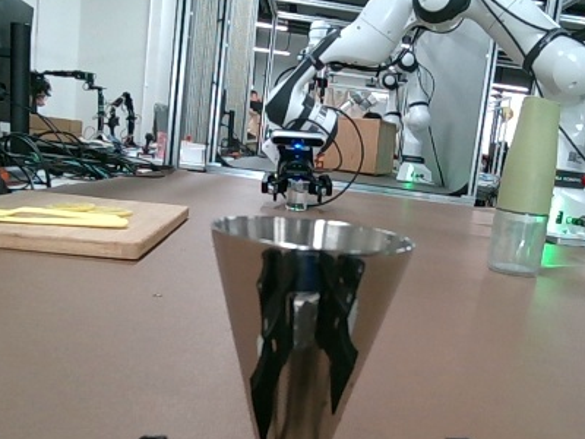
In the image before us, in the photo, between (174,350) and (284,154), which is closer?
(174,350)

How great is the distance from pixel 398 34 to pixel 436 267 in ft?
2.264

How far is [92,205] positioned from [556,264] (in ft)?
2.243

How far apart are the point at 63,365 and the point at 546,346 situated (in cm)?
35.2

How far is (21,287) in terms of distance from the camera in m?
0.451

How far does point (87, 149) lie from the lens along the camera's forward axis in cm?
161.3

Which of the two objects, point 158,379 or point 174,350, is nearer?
point 158,379

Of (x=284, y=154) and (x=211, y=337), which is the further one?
(x=284, y=154)

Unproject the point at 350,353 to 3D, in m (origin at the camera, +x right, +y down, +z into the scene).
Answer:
(0.013, 0.029, 0.122)

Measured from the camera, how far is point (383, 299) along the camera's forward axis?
4.89 inches

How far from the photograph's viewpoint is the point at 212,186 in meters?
1.488

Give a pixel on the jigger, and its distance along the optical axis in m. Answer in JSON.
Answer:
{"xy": [293, 382], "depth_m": 0.123}

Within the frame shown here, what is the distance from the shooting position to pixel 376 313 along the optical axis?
4.85 inches

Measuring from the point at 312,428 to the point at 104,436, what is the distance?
15.4 centimetres

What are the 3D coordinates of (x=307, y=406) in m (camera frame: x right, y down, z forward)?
(0.004, 0.042, 0.126)

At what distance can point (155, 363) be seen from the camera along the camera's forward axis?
13.11 inches

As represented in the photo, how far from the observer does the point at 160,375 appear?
12.49 inches

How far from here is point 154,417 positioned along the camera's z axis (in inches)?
10.61
